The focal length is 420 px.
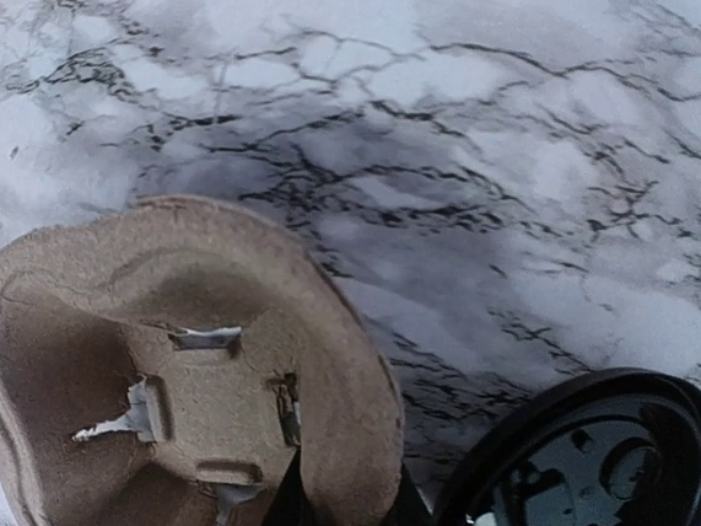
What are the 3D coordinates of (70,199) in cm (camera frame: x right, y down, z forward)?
(-8.8, -1.9, 11.2)

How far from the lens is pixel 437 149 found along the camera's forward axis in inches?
3.94

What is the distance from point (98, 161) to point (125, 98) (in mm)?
21

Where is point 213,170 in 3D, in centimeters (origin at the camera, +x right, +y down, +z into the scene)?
(-3.6, -2.4, 10.6)

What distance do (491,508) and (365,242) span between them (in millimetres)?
79

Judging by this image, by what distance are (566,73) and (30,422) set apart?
0.531ft

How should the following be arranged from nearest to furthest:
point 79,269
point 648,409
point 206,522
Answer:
point 79,269 < point 648,409 < point 206,522

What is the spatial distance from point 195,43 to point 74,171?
55 millimetres

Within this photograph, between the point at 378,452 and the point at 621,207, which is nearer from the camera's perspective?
the point at 378,452

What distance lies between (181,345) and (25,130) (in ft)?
0.319

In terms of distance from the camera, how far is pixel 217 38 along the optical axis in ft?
0.341

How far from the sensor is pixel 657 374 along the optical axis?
0.080 meters

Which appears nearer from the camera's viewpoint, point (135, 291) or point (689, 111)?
point (135, 291)

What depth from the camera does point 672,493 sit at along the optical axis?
8.8 cm

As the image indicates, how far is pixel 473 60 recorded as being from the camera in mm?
97

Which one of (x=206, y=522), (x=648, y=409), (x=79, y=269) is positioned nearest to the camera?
(x=79, y=269)

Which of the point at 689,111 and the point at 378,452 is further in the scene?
the point at 689,111

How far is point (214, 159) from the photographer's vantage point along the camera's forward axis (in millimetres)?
106

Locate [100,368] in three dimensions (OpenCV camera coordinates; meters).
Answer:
(-0.067, 0.029, 0.097)

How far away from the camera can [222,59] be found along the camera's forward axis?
0.104 meters

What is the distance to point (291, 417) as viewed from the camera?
104 mm

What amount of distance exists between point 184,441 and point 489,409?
0.085m

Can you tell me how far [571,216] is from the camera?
0.321 ft
